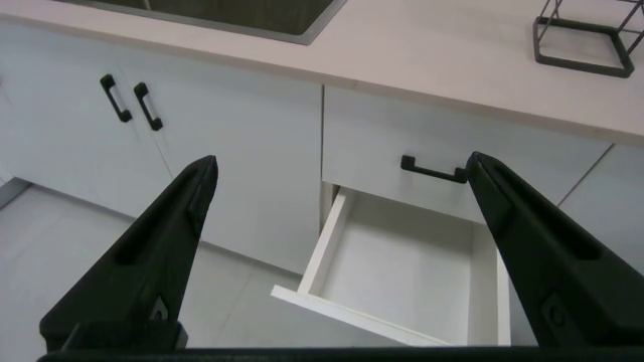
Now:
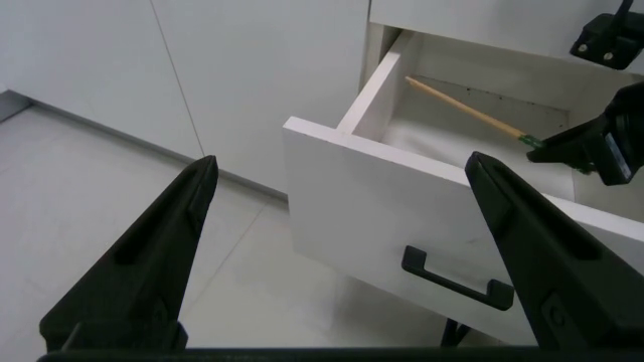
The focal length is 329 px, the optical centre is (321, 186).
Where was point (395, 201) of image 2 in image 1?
[340, 334]
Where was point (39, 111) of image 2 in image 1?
[41, 191]
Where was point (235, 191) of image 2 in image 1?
[225, 256]
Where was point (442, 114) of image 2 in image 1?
[382, 215]
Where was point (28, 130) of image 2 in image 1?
[33, 210]
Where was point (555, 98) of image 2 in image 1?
hidden
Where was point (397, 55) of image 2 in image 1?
[343, 200]
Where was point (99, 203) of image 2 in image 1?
hidden
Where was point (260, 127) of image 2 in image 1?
[246, 225]
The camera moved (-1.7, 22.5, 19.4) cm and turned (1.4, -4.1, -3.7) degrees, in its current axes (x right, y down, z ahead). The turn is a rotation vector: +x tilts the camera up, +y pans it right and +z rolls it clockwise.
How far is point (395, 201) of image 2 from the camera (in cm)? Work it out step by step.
Same point in image 1: (340, 334)
Lens distortion: small
Without the rotation = (340, 334) rotated by (-1.4, 4.1, 3.7) degrees = (354, 346)
Disparity in y = 346 - 201 = 145 px
Pixels from centre = 346 - 186 = 160 px
Depth = (focal length · move down - pixels from centre · move ahead) / disparity = (329 · 22.5 - 160 · 19.4) / 145 = (7402.5 - 3104) / 145 = 4298.5 / 145 = 29.6 cm
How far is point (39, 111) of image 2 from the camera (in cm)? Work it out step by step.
Same point in image 1: (41, 191)
Lens distortion: small
Without the rotation = (41, 191) rotated by (-1.4, 4.1, 3.7) degrees = (79, 182)
Disparity in y = 182 - 111 = 71 px
Pixels from centre = 182 - 186 = -4 px
Depth = (focal length · move down - pixels from centre · move ahead) / disparity = (329 · 22.5 - (-4) · 19.4) / 71 = (7402.5 - (-77.6)) / 71 = 7480.1 / 71 = 105.4 cm
